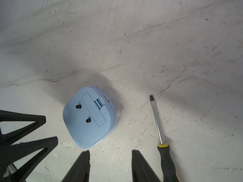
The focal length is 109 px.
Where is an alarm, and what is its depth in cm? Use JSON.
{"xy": [88, 124], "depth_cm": 18.8}
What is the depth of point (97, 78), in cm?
23.0
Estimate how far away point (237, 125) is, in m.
0.14
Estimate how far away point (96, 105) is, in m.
0.18
